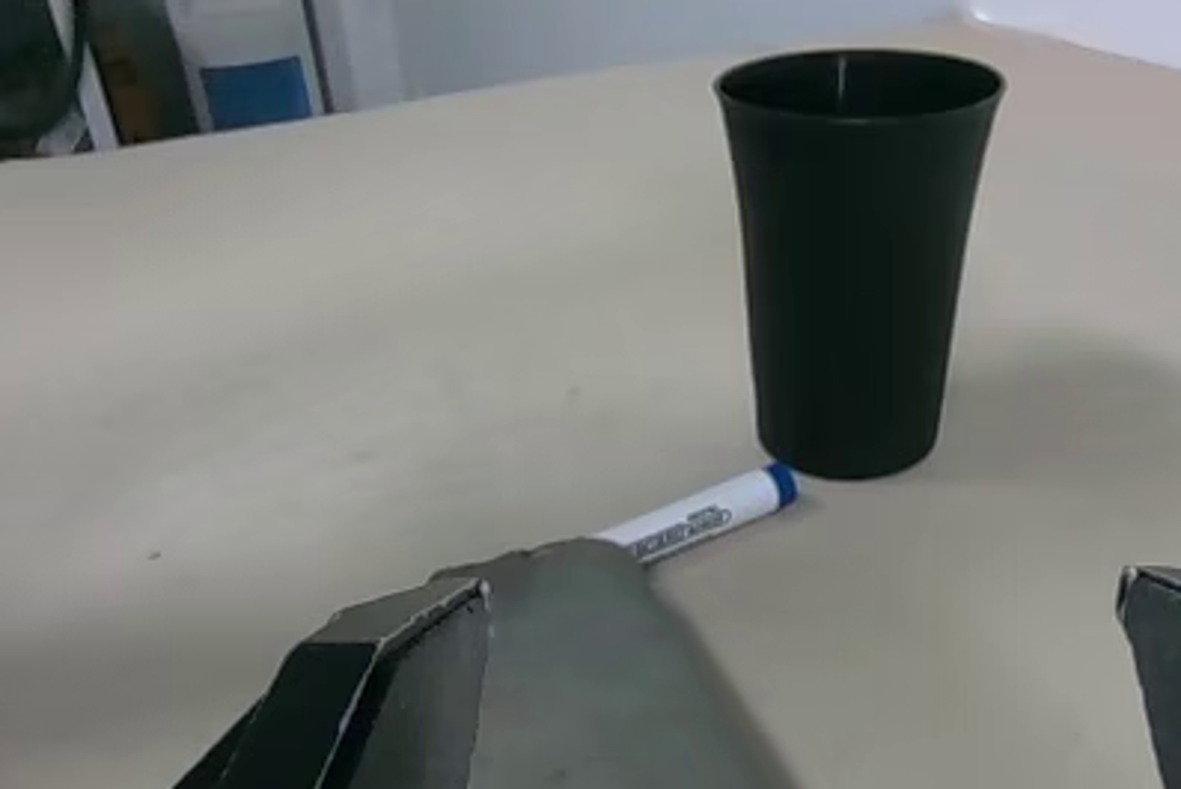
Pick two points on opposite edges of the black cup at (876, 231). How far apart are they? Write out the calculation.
Real span ≈ 12.5 cm
Opposite edges: (854, 48), (906, 467)
Apparent span = √((906 - 854)² + (467 - 48)²) = 422 px
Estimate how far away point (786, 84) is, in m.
0.337
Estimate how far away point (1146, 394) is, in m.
0.389
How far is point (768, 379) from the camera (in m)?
0.349
